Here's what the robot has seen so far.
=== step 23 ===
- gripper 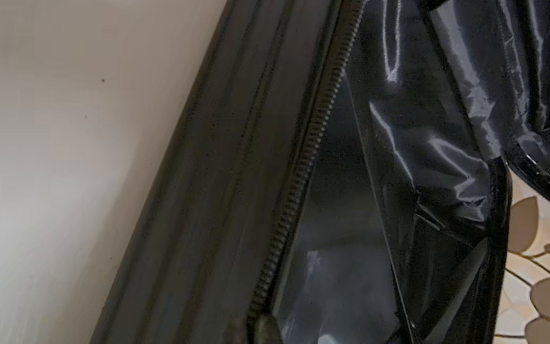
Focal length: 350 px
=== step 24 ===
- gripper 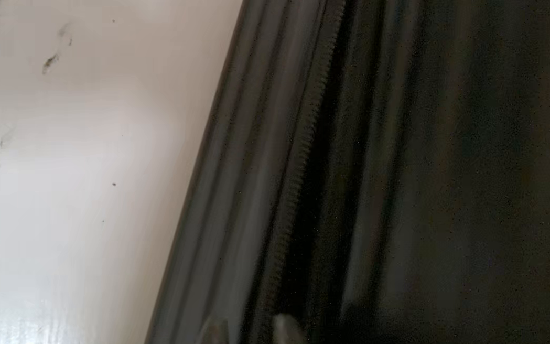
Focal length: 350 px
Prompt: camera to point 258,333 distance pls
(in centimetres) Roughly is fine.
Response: The z-distance from the camera to point 258,333 is 10 cm.

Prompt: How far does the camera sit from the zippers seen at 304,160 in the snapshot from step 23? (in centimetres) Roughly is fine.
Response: The camera's distance to the zippers seen at 304,160 in the snapshot from step 23 comes out to 11 cm.

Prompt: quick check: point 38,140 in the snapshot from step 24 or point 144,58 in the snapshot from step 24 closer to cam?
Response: The nearer to the camera, of point 38,140 in the snapshot from step 24 and point 144,58 in the snapshot from step 24, is point 38,140 in the snapshot from step 24.

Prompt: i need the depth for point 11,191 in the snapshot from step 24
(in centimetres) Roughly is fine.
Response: Point 11,191 in the snapshot from step 24 appears at a camera distance of 14 cm.

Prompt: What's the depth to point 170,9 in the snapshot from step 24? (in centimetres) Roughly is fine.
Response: The camera depth at point 170,9 in the snapshot from step 24 is 17 cm.

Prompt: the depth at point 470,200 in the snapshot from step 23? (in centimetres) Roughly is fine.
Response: Relative to the camera, point 470,200 in the snapshot from step 23 sits at a depth of 33 cm.

